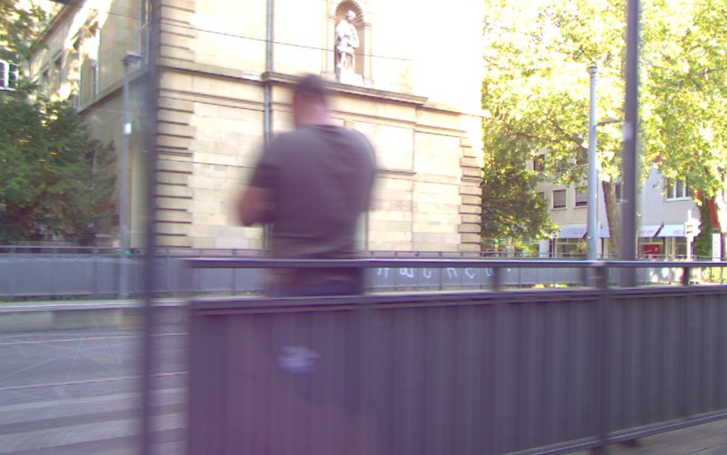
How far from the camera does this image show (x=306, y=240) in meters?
2.39

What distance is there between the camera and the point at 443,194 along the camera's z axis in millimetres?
24893

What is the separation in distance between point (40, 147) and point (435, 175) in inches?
529

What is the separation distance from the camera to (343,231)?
2.45 meters

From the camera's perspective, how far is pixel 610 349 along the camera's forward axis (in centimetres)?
333

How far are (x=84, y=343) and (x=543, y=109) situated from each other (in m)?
26.4

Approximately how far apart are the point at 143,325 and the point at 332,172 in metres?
8.31

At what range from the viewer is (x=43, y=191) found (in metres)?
19.9

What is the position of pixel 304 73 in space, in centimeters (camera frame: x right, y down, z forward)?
(-23, -56, 251)

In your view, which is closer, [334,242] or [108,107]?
[334,242]

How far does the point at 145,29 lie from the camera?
200 cm

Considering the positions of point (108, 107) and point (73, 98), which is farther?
point (73, 98)

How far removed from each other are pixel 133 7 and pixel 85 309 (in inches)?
352

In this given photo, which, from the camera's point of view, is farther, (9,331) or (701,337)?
(9,331)

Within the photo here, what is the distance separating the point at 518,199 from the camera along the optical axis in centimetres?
3863

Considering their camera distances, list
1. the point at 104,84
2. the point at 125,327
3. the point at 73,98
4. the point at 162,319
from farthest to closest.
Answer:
the point at 73,98 → the point at 104,84 → the point at 162,319 → the point at 125,327

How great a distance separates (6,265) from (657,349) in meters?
10.9

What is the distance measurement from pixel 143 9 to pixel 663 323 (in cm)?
300

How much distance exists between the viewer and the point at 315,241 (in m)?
2.41

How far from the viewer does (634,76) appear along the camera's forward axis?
3698 mm

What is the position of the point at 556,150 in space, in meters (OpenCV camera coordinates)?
(9.86, -3.80, 34.95)

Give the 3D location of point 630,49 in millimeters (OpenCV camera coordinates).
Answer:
(1412, -911, 3651)

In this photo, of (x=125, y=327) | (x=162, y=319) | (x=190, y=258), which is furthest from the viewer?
(x=162, y=319)
